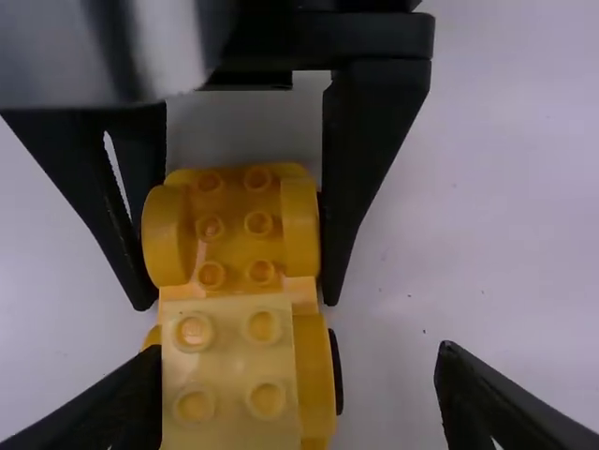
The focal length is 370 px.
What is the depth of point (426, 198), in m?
0.150
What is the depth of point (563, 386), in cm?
13.1
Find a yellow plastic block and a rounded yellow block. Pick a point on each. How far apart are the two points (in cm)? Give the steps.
Yellow plastic block: at (229, 382), depth ~ 8.7 cm
Rounded yellow block: at (169, 243), depth ~ 10.4 cm
Gap in the image plane ~ 3.8 cm
Depth gap = 10.4 - 8.7 = 1.7 cm
Total distance = sqrt(gap in the image plane**2 + depth gap**2) = sqrt(3.8**2 + 1.7**2) = 4.2 cm
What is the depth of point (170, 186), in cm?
11.4
